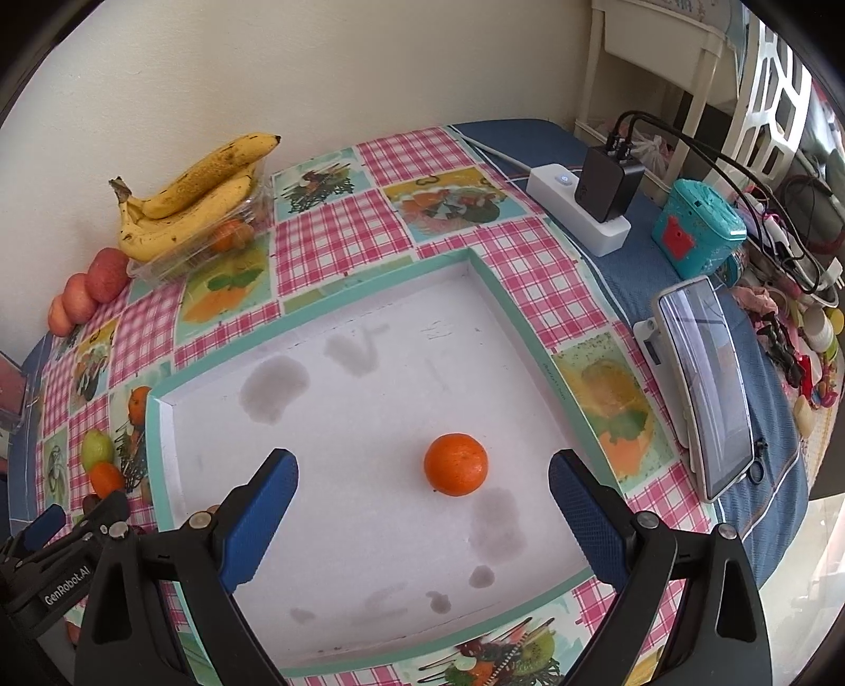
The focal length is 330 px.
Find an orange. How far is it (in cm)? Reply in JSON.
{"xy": [456, 458], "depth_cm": 16.9}
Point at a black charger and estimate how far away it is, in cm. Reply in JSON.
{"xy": [611, 174], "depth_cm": 20.2}
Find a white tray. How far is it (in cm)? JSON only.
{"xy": [400, 365], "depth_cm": 22.6}
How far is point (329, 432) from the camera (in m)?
0.209
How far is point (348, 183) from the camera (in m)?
0.335
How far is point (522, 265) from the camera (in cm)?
25.5
